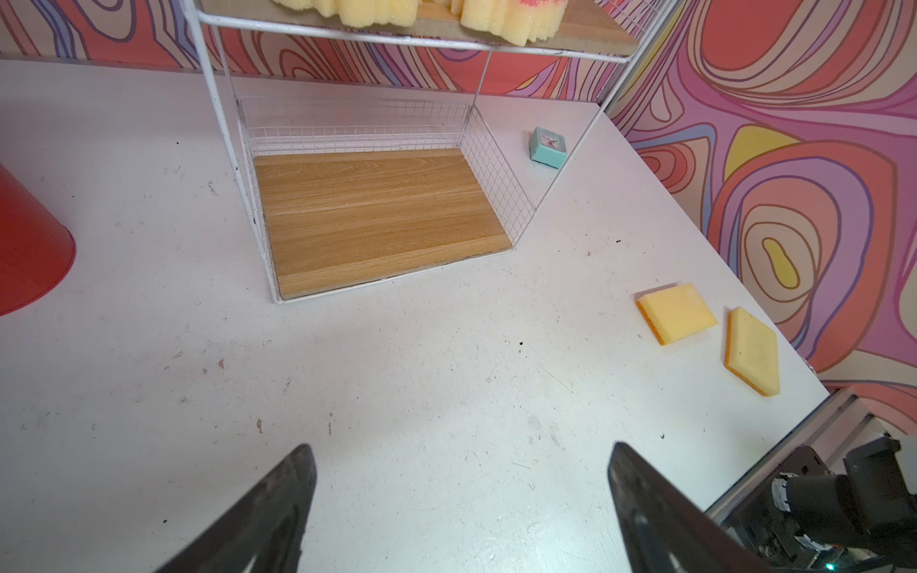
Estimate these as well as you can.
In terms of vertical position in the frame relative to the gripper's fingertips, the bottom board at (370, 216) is further up.
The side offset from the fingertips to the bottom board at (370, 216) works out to 10.8 centimetres to the left.
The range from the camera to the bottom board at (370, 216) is 39.9 centimetres.
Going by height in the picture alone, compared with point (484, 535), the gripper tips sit higher.
